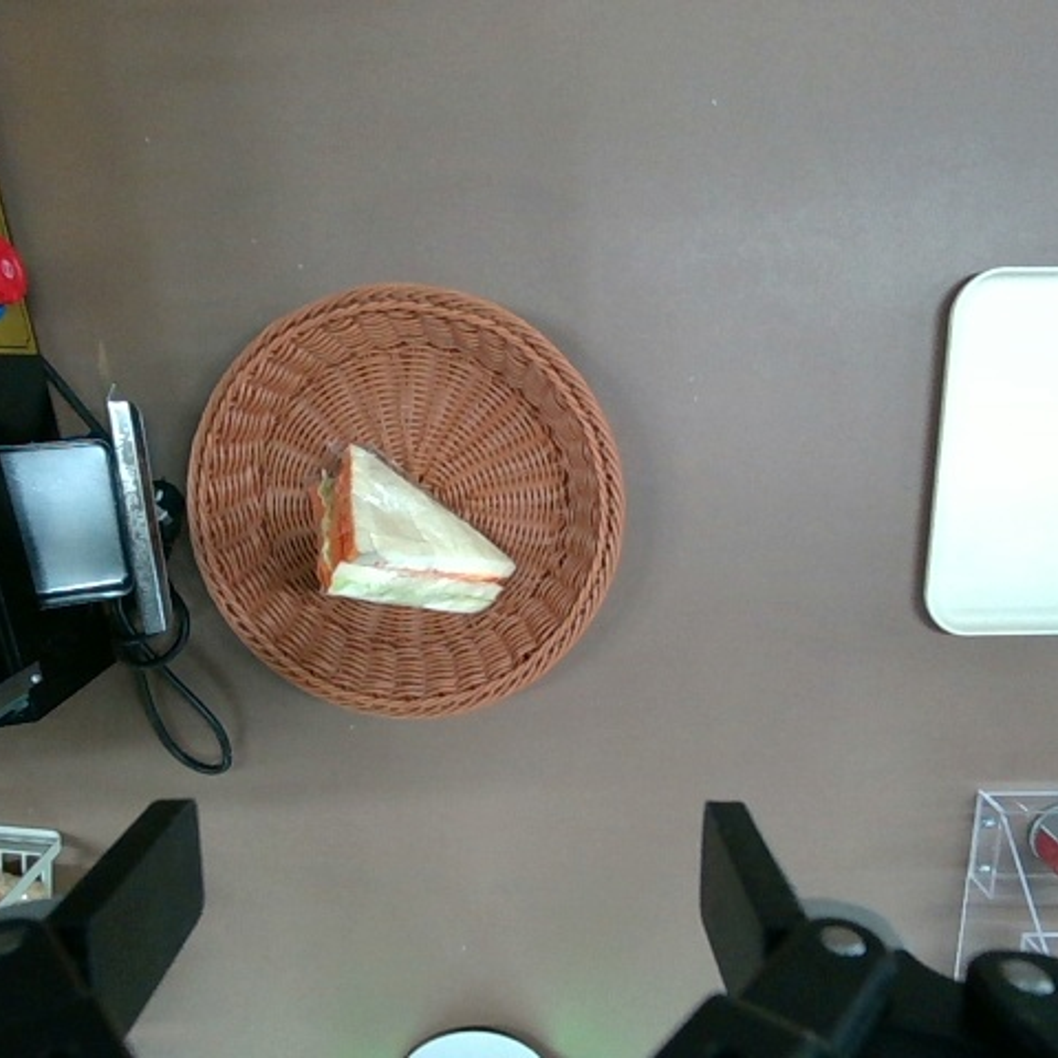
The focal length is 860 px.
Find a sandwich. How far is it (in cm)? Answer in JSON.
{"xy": [395, 549], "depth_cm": 51.8}
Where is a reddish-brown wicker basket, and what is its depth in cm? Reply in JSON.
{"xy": [430, 375], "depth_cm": 59.0}
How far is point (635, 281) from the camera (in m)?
0.59
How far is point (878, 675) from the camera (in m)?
0.65
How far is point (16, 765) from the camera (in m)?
0.67
